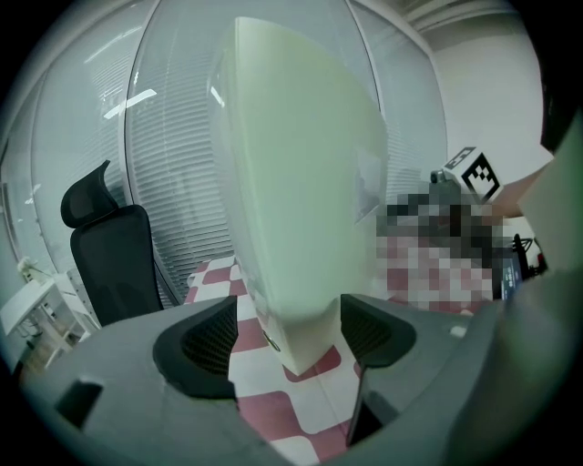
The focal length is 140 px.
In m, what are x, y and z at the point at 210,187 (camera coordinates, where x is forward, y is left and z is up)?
(0.422, 0.280, 0.149)

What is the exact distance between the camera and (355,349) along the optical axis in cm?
6.2

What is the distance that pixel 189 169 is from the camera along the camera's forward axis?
378mm

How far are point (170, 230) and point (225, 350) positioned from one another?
0.551 metres

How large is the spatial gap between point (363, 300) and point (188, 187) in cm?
54.9

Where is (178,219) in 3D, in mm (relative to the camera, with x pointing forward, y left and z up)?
(416, 415, 41)

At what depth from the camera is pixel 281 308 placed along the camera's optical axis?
2.59 inches

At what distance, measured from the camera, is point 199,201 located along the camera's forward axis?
0.424m

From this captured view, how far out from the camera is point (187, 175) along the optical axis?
1.249 feet

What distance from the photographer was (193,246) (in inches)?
18.22

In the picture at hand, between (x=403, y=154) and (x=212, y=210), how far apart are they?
3.307 feet

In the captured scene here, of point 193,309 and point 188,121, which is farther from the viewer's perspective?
point 188,121

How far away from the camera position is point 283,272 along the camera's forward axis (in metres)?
0.061

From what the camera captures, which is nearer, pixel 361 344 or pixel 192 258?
pixel 361 344

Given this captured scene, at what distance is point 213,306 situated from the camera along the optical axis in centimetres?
6.2

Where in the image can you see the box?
(301, 183)

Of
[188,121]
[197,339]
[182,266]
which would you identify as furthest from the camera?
[182,266]

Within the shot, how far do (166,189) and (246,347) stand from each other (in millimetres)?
530
